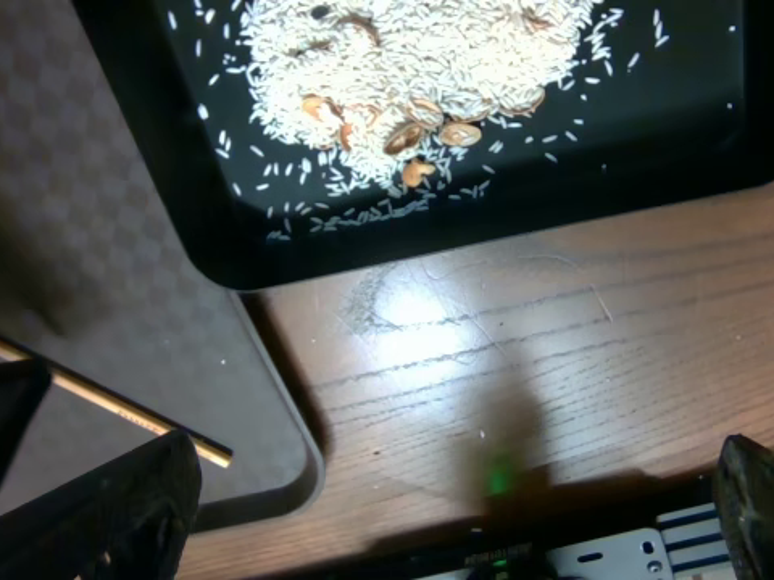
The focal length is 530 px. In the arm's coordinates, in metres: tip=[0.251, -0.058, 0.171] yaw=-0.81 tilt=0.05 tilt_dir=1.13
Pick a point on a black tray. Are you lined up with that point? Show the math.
Black tray: pixel (700, 128)
Where the gripper would land: (458, 237)
Gap right in the image ≈ 0.111 m
Gap up in the image ≈ 0.047 m
Image right, in the arm's axes = (cos(yaw), sin(yaw)) = (cos(-0.81), sin(-0.81)) = (0.689, -0.724)
Image up, in the arm's axes = (-sin(yaw), cos(yaw)) = (0.724, 0.689)
Move = gap right × image right + gap up × image up = 0.111 × (0.689, -0.724) + 0.047 × (0.724, 0.689) = (0.111, -0.048) m
Target = tip + move = (0.251, -0.058) + (0.111, -0.048) = (0.362, -0.106) m
Length of the move = √(0.111² + (-0.048)²) = 0.121 m
Lined up (within 0.02 m)? 0.121 ≥ 0.02, so no
